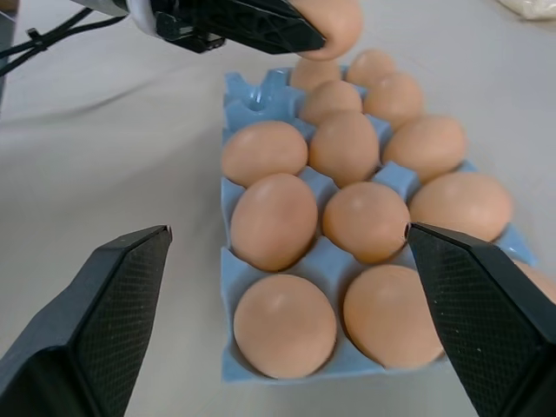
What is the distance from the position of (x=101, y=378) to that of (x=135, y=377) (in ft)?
0.049

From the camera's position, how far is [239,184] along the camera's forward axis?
6.93 inches

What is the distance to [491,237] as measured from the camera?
15.3 centimetres

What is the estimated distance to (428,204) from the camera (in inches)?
6.34

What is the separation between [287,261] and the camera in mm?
147

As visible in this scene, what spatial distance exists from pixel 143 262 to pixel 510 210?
0.518 ft

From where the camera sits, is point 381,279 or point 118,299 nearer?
point 118,299

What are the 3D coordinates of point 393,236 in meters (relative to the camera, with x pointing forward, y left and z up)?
(0.145, -0.051, -0.012)

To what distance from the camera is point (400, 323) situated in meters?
0.116

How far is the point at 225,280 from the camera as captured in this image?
0.141 metres

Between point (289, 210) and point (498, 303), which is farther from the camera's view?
point (289, 210)

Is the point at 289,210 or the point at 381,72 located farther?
the point at 381,72

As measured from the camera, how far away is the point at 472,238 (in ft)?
0.262

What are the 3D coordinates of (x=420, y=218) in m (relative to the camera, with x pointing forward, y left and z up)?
(0.163, -0.070, -0.005)

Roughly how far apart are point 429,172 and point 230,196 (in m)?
0.106

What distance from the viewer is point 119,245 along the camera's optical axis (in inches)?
3.01

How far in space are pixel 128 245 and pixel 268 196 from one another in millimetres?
81

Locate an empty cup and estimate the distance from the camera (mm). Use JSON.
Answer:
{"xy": [254, 97], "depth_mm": 256}
